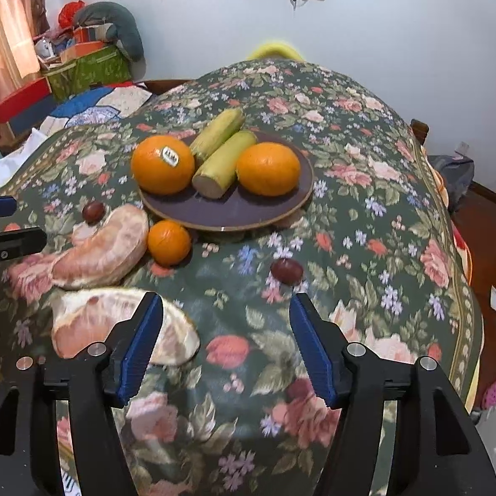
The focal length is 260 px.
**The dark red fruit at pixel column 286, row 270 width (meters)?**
0.028m

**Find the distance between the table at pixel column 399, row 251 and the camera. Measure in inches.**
9.1in

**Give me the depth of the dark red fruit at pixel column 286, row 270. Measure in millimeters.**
197mm

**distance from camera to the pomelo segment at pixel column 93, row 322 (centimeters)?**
16.0cm

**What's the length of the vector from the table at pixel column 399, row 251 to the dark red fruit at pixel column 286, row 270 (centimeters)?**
14.4cm

